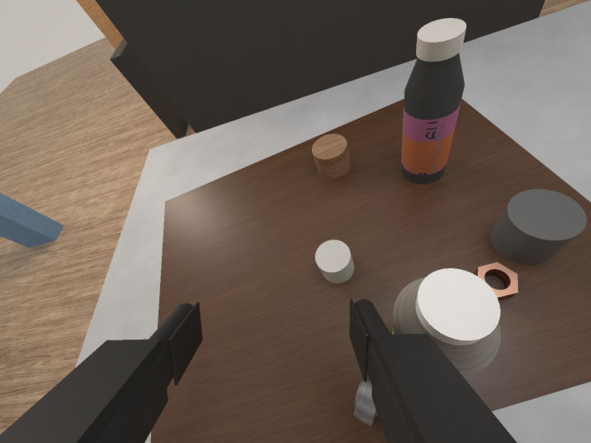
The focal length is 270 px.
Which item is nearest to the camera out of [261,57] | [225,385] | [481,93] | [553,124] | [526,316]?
[526,316]

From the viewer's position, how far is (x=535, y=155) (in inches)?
10.47

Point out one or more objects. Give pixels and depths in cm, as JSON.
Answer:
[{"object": "cylinder", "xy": [335, 261], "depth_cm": 23.8}, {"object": "nut", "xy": [503, 276], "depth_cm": 21.1}, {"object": "bottle", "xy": [452, 317], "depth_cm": 10.9}]

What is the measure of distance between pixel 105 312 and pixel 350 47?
2.117ft

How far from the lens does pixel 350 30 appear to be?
21.37 inches

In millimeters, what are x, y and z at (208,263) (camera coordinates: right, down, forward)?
(-104, 50, 315)

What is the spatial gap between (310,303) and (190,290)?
0.142 m

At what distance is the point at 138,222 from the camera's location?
1.297 feet

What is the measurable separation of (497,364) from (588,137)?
243 millimetres

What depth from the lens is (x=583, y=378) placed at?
174mm

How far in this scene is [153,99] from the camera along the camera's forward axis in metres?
1.506

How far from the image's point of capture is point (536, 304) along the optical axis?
20.2 cm

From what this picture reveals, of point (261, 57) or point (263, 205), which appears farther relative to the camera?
point (261, 57)

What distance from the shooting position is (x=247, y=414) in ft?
0.723

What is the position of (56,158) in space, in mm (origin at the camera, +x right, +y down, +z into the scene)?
(-1928, -506, 2136)

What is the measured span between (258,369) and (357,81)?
0.418 m

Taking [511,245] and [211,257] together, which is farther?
[211,257]

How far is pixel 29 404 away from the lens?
3.339 ft
